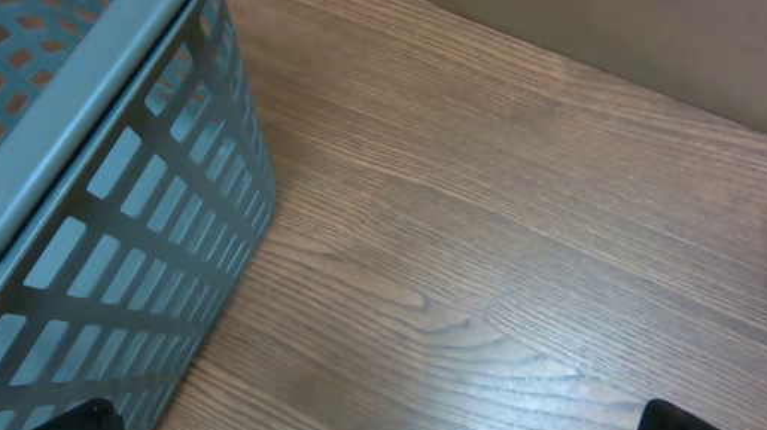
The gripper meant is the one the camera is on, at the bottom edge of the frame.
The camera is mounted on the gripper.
**fingertips to the grey basket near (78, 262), forward component along the approach axis only?
1) 7.7 centimeters
2) 16.7 centimeters**
1

**Figure out whether the grey basket lies left or right of the hand.
1) right
2) left**
2

